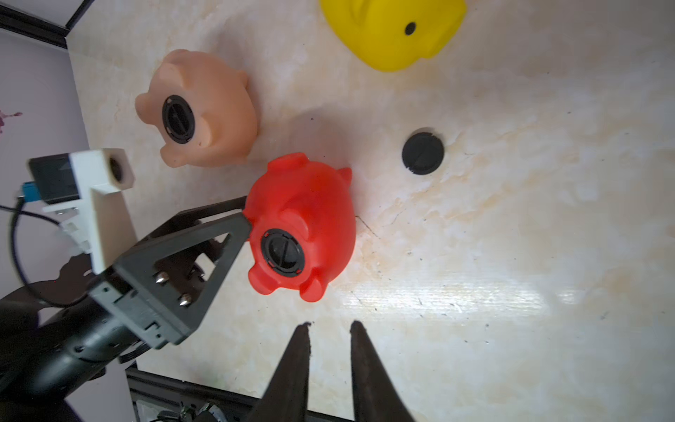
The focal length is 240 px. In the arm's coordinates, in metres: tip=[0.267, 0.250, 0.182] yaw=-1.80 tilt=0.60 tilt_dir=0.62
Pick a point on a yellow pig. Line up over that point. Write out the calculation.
Yellow pig: at (392, 32)
Going straight down, the gripper lands at: (405, 243)
Gap right in the image ≈ 0.001 m
Gap up in the image ≈ 0.153 m
Image right, in the arm's axes = (cos(yaw), sin(yaw)) = (cos(-1.80), sin(-1.80)) = (-0.227, -0.974)
Image up, in the arm's axes = (-sin(yaw), cos(yaw)) = (0.974, -0.227)
Move = gap right · image right + gap up · image up = 0.001 · (-0.227, -0.974) + 0.153 · (0.974, -0.227) = (0.149, -0.036) m
Target = tip + move = (0.267, 0.250) + (0.149, -0.036) = (0.416, 0.214) m
Length of the move = √(0.149² + (-0.036)²) = 0.153 m
Lined up already (within 0.02 m)? 0.153 ≥ 0.02, so no
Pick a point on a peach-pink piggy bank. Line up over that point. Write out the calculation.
Peach-pink piggy bank: at (195, 103)
Going straight down, the gripper lands at: (405, 243)
Gap right in the image ≈ -0.182 m
Gap up in the image ≈ 0.129 m
Image right, in the arm's axes = (cos(yaw), sin(yaw)) = (cos(-1.80), sin(-1.80)) = (-0.227, -0.974)
Image up, in the arm's axes = (-sin(yaw), cos(yaw)) = (0.974, -0.227)
Move = gap right · image right + gap up · image up = -0.182 · (-0.227, -0.974) + 0.129 · (0.974, -0.227) = (0.167, 0.148) m
Target = tip + move = (0.267, 0.250) + (0.167, 0.148) = (0.434, 0.398) m
Length of the move = √(0.167² + 0.148²) = 0.223 m
Lined up already (within 0.02 m)? 0.223 ≥ 0.02, so no
